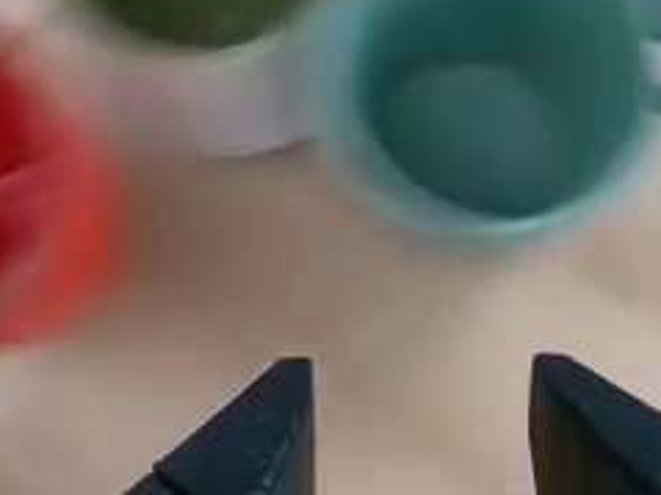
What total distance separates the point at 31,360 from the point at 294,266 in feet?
0.40

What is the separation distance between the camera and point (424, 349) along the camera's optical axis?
0.31m

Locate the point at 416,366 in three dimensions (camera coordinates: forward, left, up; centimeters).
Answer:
(30.7, -2.9, -4.1)

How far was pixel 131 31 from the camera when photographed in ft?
1.03

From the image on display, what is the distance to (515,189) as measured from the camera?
1.001 ft

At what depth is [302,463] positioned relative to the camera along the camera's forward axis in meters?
0.09

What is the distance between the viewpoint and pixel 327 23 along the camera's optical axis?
227 mm

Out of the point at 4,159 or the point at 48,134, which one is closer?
the point at 48,134

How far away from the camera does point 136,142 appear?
1.062 ft

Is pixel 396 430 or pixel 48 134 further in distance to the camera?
pixel 396 430

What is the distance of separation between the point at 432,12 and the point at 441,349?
4.46 inches

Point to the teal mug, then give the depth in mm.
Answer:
(485,62), 308 mm

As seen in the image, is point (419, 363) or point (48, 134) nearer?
point (48, 134)

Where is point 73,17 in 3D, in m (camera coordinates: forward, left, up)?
(0.232, 0.066, 0.059)

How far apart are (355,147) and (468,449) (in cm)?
13.0

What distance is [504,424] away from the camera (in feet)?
0.99

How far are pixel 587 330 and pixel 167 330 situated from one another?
0.14 metres

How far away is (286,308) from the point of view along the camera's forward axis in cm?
31.3
